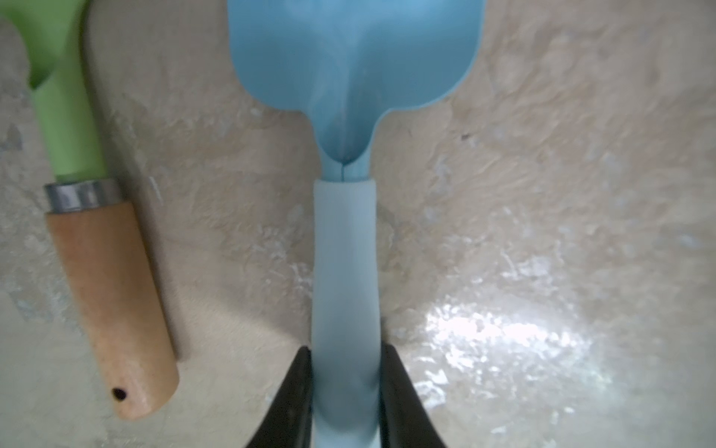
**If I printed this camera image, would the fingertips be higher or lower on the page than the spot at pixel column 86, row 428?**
higher

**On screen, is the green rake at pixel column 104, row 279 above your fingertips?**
yes

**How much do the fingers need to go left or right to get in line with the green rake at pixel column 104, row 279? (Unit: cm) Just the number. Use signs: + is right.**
-8.2

